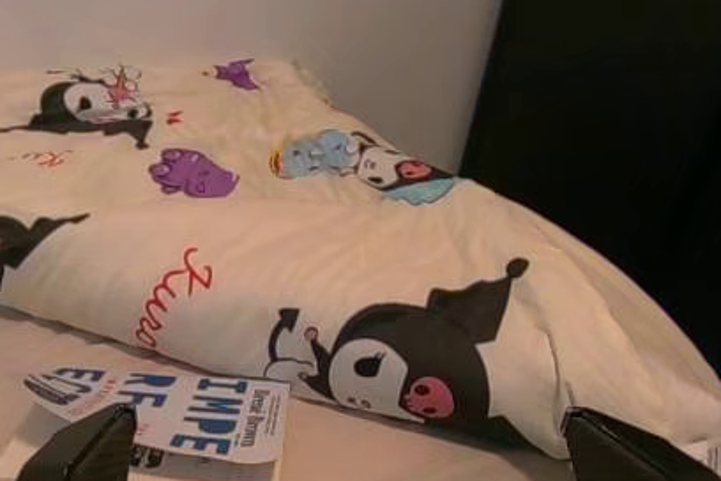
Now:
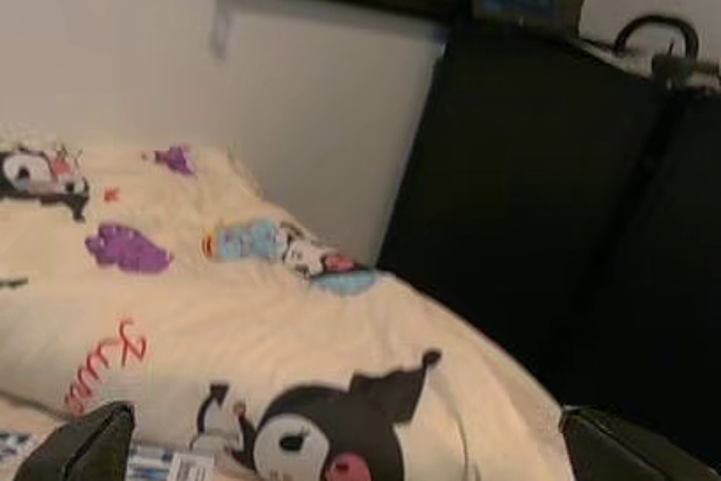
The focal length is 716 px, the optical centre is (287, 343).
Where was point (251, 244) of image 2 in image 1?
[321, 157]
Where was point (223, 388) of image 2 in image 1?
[293, 312]
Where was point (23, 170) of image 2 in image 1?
[84, 100]
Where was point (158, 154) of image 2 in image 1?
[219, 70]
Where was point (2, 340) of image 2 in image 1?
[70, 278]
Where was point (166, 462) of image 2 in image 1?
[240, 391]
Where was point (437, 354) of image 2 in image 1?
[523, 264]
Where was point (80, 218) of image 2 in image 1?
[143, 145]
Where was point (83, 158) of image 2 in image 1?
[143, 81]
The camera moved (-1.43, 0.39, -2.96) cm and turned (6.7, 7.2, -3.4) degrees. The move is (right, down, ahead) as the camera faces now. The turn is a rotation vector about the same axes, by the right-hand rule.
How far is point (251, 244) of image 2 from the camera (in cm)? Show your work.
Match in image 1: (321, 157)
Lens distortion: small
Without the rotation = (321, 157) rotated by (-6.7, -7.2, 3.4) degrees = (239, 244)
Shift in x = 239 - 251 = -12 px
Pixels from centre = 239 - 287 = -48 px
Depth = (focal length * move right - pixels from centre * move ahead) / shift = (716 * (-1.43) - (-48) * (-2.96)) / (-12) = (-1023.88 - 142.08) / (-12) = -1165.96 / (-12) = 97.2 cm
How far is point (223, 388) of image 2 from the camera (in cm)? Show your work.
Match in image 1: (293, 312)
Lens distortion: small
Without the rotation = (293, 312) rotated by (-6.7, -7.2, 3.4) degrees = (202, 394)
Shift in x = 202 - 223 = -21 px
Pixels from centre = 202 - 287 = -85 px
Depth = (focal length * move right - pixels from centre * move ahead) / shift = (716 * (-1.43) - (-85) * (-2.96)) / (-21) = (-1023.88 - 251.6) / (-21) = -1275.48 / (-21) = 60.7 cm
